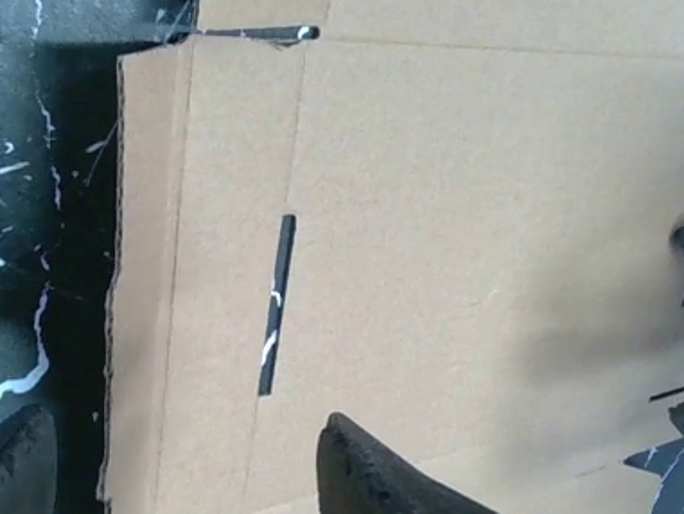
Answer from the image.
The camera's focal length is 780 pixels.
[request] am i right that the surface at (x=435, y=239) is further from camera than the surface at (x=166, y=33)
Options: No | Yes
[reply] Yes
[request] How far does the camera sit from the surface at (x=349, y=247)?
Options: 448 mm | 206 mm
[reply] 206 mm
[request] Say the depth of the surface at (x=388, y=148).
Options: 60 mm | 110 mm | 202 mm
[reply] 202 mm
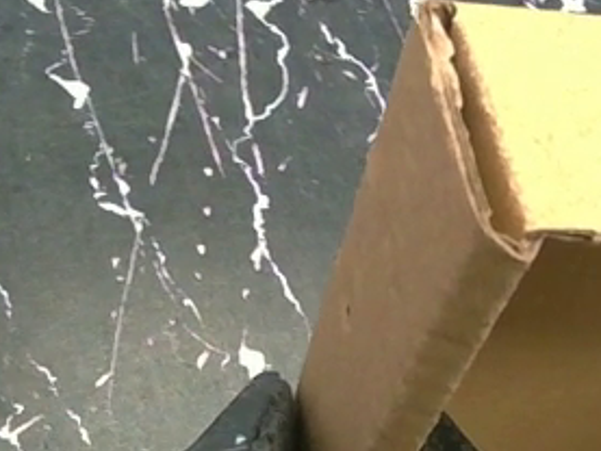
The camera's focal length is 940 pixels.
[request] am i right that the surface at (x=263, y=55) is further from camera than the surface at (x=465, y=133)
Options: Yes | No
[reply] Yes
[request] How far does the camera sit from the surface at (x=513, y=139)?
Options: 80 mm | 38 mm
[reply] 80 mm
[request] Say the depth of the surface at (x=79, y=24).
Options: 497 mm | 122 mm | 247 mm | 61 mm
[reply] 247 mm
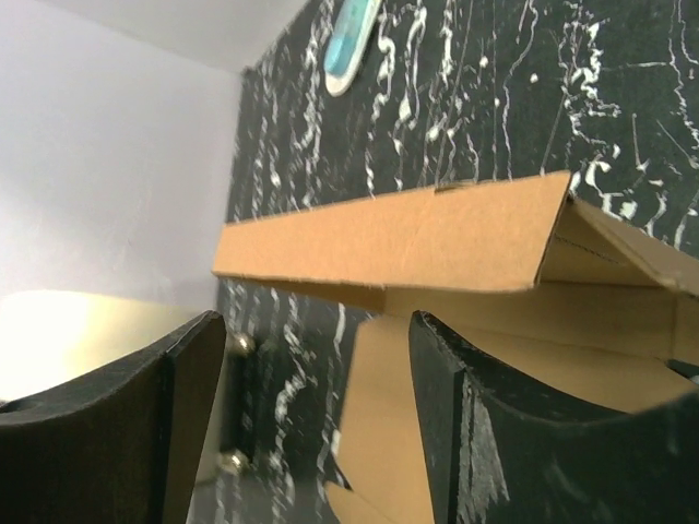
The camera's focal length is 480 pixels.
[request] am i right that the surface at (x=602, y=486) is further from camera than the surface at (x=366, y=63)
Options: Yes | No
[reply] No
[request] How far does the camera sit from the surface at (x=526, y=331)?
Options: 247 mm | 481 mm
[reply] 247 mm
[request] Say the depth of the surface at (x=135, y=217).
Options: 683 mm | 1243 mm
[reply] 683 mm
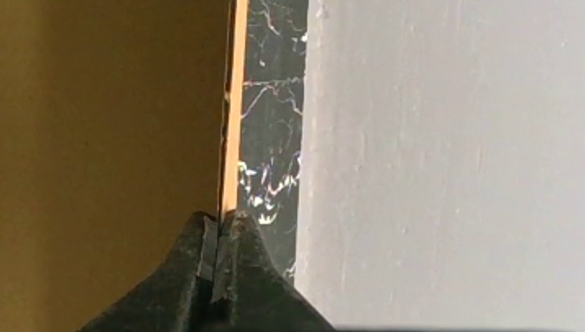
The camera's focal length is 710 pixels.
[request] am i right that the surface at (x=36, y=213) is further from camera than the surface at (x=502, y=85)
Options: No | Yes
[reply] No
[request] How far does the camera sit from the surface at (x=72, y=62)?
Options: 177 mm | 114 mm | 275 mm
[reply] 177 mm
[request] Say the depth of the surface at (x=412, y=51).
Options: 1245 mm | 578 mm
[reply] 578 mm
